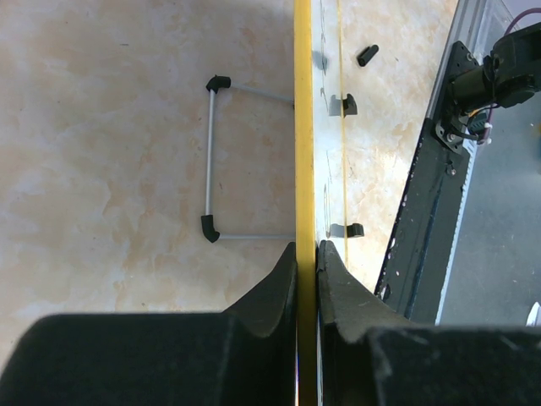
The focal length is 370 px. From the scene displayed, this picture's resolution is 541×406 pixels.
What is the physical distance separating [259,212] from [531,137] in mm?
663

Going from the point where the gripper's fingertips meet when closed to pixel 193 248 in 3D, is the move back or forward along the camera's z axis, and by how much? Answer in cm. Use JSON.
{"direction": "forward", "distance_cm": 18.6}

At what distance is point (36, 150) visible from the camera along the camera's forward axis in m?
0.286

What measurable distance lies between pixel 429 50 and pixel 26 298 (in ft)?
1.955

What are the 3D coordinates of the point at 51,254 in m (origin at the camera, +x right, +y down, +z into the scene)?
(-0.158, 0.037, 0.283)

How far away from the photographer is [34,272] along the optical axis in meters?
0.277

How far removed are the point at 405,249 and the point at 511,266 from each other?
289 millimetres

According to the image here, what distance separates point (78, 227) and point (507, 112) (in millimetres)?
733

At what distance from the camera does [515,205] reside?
2.081 ft

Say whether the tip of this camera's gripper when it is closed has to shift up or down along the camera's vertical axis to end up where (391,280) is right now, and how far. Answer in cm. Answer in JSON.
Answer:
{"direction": "down", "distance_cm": 8.0}

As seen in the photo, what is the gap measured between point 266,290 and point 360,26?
47.9 centimetres

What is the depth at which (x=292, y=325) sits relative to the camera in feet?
0.222

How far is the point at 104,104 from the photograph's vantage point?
0.311m

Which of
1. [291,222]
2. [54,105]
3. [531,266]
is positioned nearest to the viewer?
[54,105]

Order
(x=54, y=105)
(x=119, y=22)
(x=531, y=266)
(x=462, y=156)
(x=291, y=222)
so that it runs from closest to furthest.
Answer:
(x=54, y=105), (x=119, y=22), (x=291, y=222), (x=462, y=156), (x=531, y=266)

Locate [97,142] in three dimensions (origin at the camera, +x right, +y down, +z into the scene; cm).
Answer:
(-13.6, -4.8, 30.6)

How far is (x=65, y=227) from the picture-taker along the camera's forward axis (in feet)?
0.948

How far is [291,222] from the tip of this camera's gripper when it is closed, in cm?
23.7

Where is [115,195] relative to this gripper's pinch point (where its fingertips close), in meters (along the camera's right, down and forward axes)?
(-0.140, -0.025, 0.159)

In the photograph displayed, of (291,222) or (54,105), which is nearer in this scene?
(54,105)

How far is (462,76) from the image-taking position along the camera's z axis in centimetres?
53.5

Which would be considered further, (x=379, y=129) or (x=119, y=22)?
(x=379, y=129)

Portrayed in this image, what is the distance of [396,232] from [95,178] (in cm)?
35.0

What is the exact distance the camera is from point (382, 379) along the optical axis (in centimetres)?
3.0

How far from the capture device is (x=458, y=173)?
548mm

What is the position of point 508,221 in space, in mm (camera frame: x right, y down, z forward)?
(432, 33, 617)

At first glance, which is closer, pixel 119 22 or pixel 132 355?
pixel 132 355
